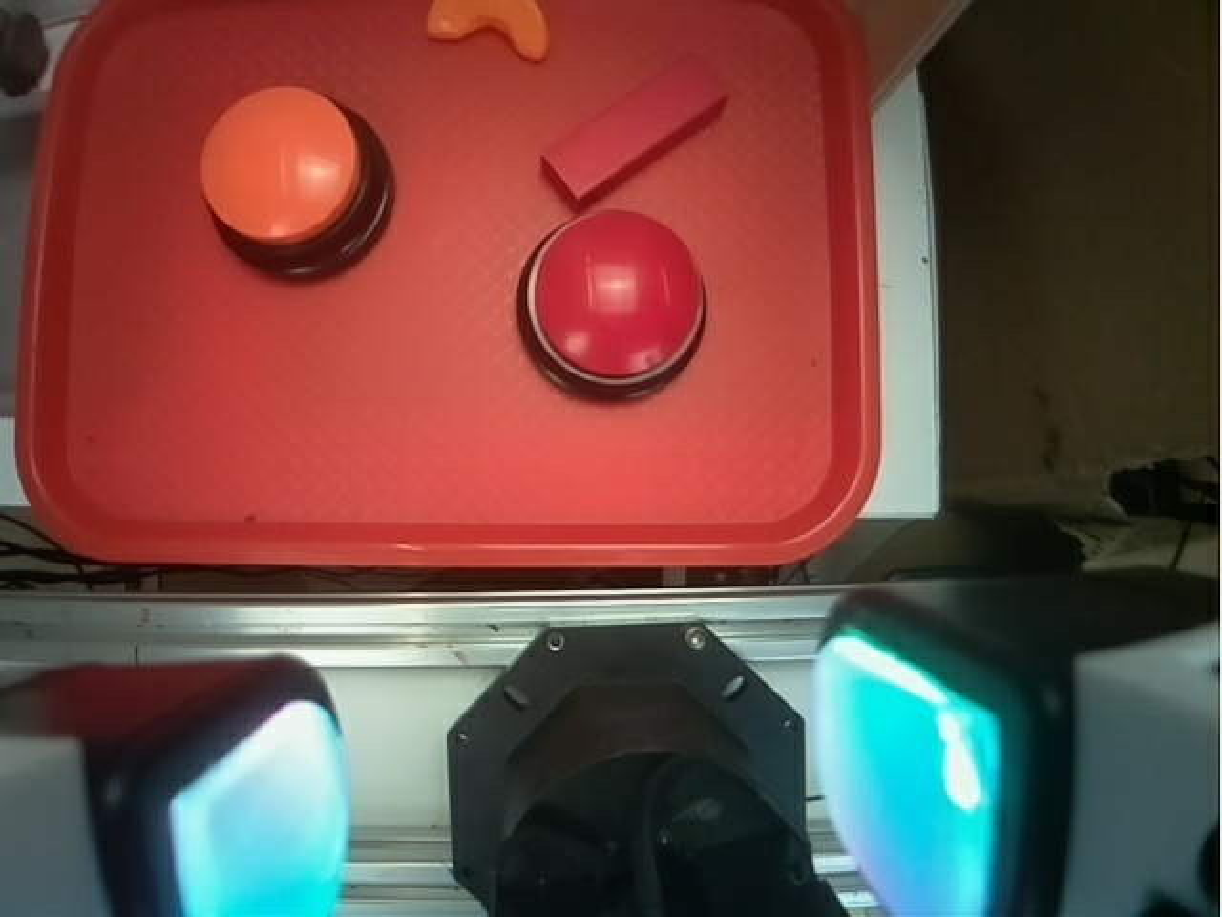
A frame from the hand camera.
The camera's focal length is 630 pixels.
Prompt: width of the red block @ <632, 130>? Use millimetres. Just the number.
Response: 32

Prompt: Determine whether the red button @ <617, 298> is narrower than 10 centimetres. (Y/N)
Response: Y

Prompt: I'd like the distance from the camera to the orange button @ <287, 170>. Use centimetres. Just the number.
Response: 26.2

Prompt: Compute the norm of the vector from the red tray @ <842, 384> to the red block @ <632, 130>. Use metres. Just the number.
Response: 0.155

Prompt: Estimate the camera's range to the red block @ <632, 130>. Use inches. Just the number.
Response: 11.4

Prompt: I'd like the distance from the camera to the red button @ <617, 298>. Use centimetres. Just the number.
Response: 26.8

